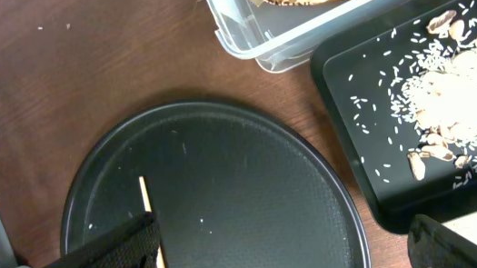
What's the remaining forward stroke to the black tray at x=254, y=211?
Approximately 7.0 in.
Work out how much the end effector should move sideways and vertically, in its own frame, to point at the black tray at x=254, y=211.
Left: 1.2 in, then down: 6.0 in.
